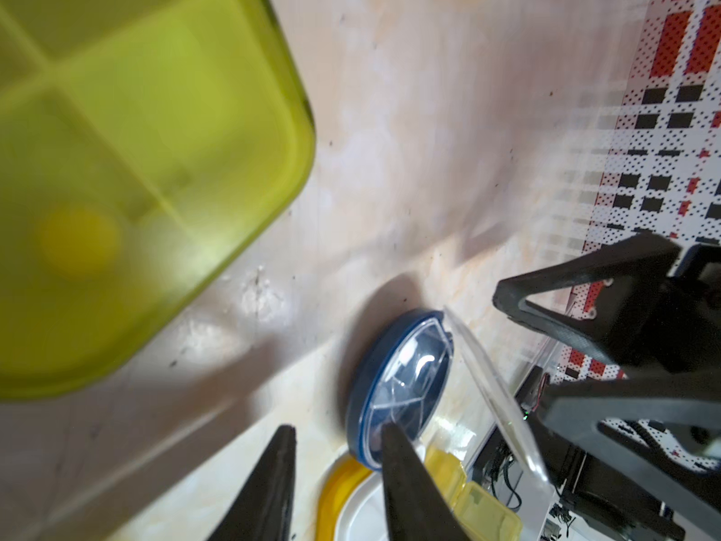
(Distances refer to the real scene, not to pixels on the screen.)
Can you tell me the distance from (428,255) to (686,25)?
0.55m

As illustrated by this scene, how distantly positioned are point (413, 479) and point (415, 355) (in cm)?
7.3

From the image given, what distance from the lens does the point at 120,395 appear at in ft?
0.22

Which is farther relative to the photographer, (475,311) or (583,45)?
(583,45)

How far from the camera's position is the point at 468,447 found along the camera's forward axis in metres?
0.32

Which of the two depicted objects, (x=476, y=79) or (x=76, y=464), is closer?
(x=76, y=464)

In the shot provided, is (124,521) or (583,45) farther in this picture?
(583,45)

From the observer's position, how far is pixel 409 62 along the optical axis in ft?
0.35

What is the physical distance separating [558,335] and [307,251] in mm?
156

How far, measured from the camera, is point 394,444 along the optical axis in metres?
0.09

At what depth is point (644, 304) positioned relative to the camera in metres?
0.17

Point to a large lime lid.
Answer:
[84, 186]

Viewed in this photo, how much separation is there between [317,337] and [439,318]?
6.3 cm

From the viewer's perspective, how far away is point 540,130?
8.84 inches

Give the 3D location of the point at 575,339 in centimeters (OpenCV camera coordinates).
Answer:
(11.6, 3.5, 17.8)

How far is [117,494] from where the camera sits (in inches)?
2.83

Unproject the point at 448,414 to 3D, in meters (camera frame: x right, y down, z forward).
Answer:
(0.067, 0.105, 0.245)

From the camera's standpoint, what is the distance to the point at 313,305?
10.5 centimetres
